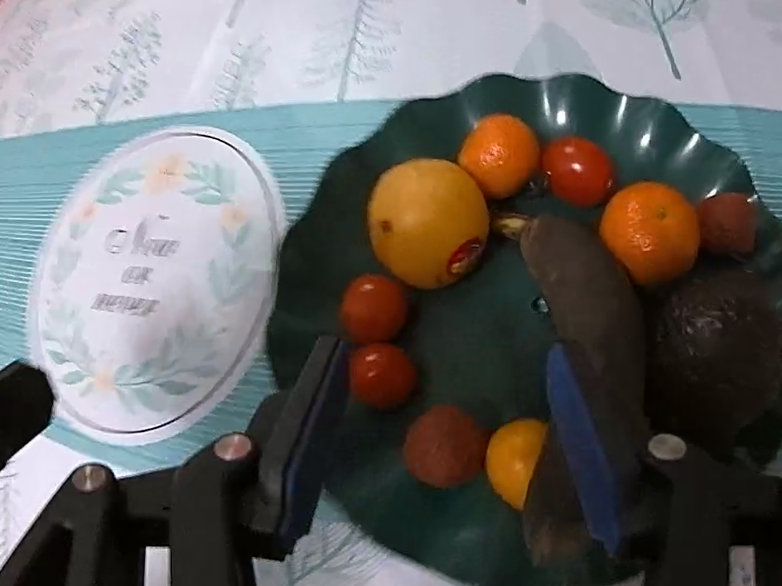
If a spotlight crossed the photo starting at the right edge, would it light the dark green scalloped plate at x=554, y=88 before or after lighting the centre?
A) before
B) after
Answer: A
If you read the image row by row starting at the bottom edge, which of the avocado or the small orange fruit at x=517, y=462 comes up first?
A) the small orange fruit
B) the avocado
Answer: A
Which of the small orange fruit at x=517, y=462 or the avocado could be slid right, as the camera sees it, without getting any closer to the other?
A) the avocado
B) the small orange fruit
Answer: A
If the image were mistakenly rotated 180 degrees, which side of centre would the small orange fruit at x=517, y=462 land on, right or left?
A) right
B) left
Answer: B
From the camera's view, is the claim 'the dark banana is not left of the avocado' mistaken?
A) yes
B) no
Answer: A
After a 180-degree roll of the camera about its lens axis, is the dark banana pictured to the left or right of the red bumpy fruit at x=446, y=445?
A) left
B) right
Answer: A
